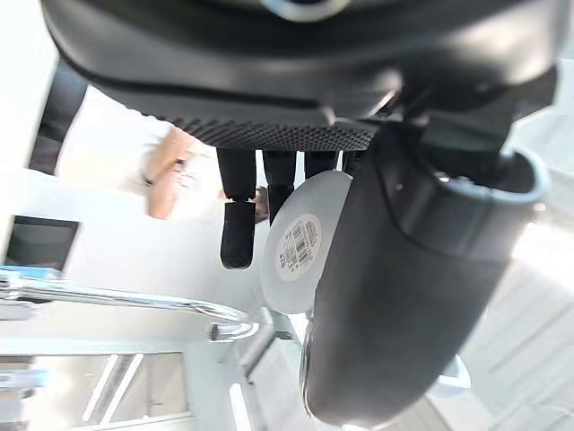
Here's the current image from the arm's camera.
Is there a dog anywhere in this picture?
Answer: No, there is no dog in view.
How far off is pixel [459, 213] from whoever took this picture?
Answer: about 4.5 cm
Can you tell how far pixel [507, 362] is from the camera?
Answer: about 166.6 cm
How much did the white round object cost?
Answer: I can't tell from the photo.
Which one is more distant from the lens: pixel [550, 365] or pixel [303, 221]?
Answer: pixel [550, 365]
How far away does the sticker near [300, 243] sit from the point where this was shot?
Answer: about 12.0 cm
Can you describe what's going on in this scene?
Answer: A black robotic hand or gripper fills the top and right of the view, with a white round object bearing a printed label beside its dark fingers. The background is a bright, washed-out indoor space with a shiny metal bar on the left. Part of a person seems to be visible, blurred, behind the gripper.
